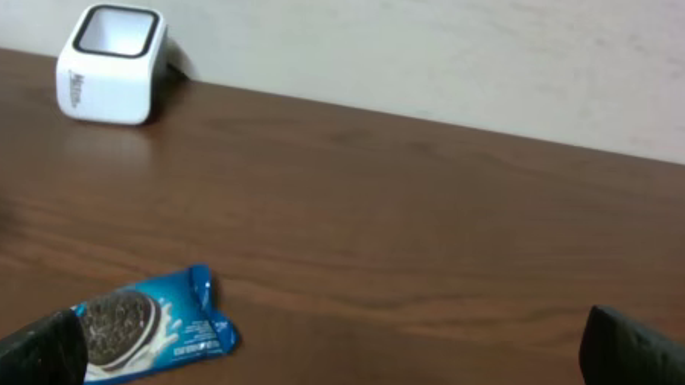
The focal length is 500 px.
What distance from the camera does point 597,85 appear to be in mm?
589

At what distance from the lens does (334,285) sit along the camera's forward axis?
346 mm

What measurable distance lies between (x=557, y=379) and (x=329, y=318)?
0.145 m

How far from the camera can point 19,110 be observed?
471 mm

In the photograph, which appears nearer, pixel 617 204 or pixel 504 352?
pixel 504 352

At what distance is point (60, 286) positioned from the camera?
302 millimetres

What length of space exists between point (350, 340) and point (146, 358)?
12.0 centimetres

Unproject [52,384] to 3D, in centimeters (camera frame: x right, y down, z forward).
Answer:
(-4.9, 3.3, 8.3)

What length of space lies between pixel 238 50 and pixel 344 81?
0.133 m

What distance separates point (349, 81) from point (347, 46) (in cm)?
4.3

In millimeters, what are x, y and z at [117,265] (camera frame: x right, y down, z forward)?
(-150, 49, 326)

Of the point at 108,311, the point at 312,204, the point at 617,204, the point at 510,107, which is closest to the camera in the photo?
the point at 108,311

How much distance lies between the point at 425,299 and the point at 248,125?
27.6cm

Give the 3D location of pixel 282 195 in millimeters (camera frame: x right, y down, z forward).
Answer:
(-52, 2, 428)

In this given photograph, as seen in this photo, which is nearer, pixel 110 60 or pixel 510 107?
pixel 110 60

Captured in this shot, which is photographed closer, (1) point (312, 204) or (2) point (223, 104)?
(1) point (312, 204)

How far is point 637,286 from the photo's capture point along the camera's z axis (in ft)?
1.325

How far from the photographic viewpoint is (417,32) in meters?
0.562

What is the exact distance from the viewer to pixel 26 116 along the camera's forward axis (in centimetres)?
46.2

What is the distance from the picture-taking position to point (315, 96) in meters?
0.608

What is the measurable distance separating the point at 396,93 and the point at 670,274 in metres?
0.334

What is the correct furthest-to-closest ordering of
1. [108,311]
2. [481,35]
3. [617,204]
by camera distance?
1. [481,35]
2. [617,204]
3. [108,311]

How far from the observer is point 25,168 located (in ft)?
1.299
